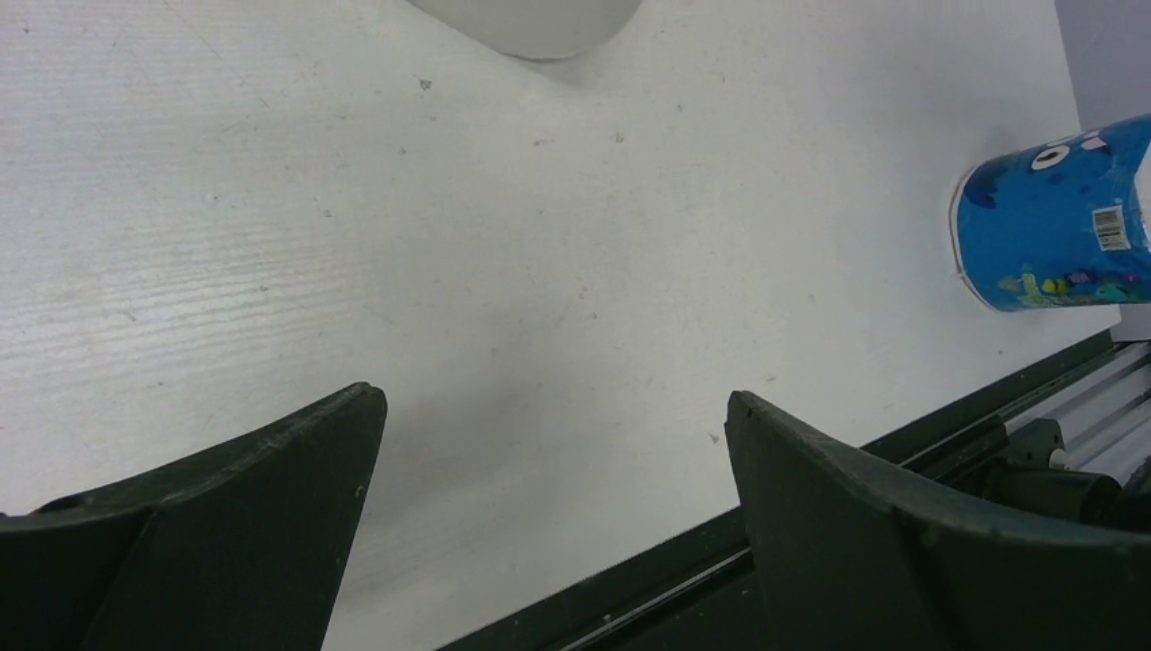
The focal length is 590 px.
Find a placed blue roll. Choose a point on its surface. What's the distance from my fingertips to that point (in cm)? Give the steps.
Where the fingertips would meet: at (552, 399), depth: about 14.9 cm
Placed blue roll: at (1048, 231), depth: about 35.0 cm
Forward = object depth - fingertip depth = 35.0 - 14.9 = 20.1 cm
Right of the fingertips: about 29.3 cm
Down from the fingertips: about -7.8 cm
Straight-line distance = sqrt(forward^2 + right^2 + down^2) = sqrt(20.1^2 + 29.3^2 + (-7.8)^2) = 36.4 cm
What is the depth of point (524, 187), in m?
0.26
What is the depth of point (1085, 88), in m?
0.52
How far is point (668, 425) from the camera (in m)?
0.28
